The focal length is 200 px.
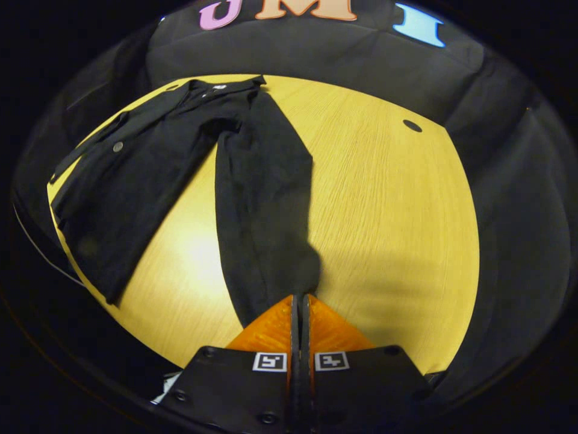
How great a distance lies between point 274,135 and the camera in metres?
0.310

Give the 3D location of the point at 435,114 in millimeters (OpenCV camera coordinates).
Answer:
(485, -413, 447)

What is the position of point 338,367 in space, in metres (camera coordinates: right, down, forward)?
(0.019, 0.067, 0.055)

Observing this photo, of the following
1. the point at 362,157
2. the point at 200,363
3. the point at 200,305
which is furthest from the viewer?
the point at 362,157

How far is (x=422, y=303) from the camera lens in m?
0.195

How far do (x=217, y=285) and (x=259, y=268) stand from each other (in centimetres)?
5.3

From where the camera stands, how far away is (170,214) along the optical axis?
0.234 m

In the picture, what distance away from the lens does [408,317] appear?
0.608 feet

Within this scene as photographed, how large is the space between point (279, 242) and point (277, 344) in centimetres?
14.1

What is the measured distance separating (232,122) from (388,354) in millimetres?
395

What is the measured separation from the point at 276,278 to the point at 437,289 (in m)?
0.227

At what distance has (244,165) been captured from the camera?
26.9 cm

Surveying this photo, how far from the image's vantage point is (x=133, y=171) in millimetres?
254

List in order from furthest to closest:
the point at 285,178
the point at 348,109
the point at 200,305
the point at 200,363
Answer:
the point at 348,109 > the point at 285,178 > the point at 200,305 > the point at 200,363

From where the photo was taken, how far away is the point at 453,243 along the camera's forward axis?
9.47 inches

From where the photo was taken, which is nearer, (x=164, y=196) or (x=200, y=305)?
(x=200, y=305)

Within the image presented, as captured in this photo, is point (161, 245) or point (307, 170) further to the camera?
point (307, 170)

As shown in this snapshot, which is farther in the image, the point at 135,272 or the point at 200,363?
the point at 135,272

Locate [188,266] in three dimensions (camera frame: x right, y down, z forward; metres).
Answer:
(-0.117, 0.061, 0.202)

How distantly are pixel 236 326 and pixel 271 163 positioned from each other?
243mm

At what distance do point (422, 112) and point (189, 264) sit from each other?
78.1 centimetres

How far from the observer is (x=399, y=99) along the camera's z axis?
0.477m

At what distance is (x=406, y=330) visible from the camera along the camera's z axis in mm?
176
